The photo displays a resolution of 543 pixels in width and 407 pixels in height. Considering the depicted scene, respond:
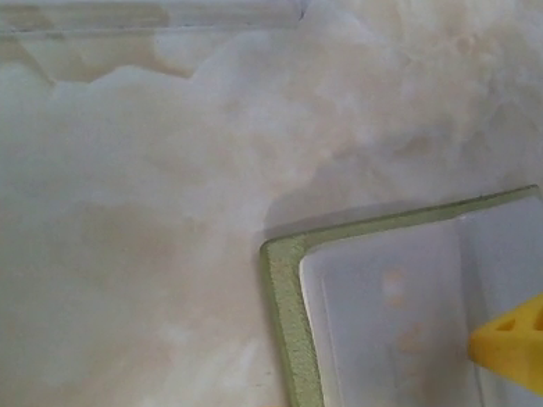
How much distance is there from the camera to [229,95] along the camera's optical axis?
0.156m

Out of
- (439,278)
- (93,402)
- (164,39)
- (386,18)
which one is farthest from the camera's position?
(386,18)

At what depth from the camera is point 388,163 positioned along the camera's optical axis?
7.44 inches

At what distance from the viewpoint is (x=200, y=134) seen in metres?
0.149

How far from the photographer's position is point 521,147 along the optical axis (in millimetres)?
242

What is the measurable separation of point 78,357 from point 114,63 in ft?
0.229

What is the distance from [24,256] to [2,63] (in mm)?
42

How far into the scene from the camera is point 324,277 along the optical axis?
15.2cm

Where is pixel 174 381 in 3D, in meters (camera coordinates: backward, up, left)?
(-0.133, -0.043, 0.023)

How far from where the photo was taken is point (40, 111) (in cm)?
12.7

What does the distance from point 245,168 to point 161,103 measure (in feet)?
0.092

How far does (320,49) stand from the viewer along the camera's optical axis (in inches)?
7.07

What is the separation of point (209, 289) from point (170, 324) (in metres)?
0.014

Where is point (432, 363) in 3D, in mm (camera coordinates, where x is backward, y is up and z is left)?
(-168, -51, -52)

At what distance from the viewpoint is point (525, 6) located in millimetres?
265

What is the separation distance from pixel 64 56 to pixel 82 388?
75 millimetres

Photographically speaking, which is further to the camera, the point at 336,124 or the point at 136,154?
the point at 336,124

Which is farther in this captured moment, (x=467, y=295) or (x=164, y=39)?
(x=467, y=295)

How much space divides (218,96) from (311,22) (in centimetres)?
4.7

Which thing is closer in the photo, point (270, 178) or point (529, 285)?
point (270, 178)

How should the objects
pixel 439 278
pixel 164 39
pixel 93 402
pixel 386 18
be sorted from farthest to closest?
pixel 386 18 → pixel 439 278 → pixel 164 39 → pixel 93 402

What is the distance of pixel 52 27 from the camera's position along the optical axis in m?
0.132

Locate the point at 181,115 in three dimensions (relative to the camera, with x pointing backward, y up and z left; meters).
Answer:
(-0.147, 0.023, 0.023)
